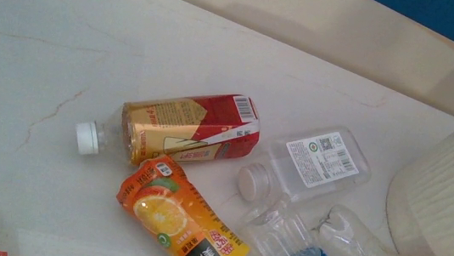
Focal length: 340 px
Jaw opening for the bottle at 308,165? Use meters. 0.080
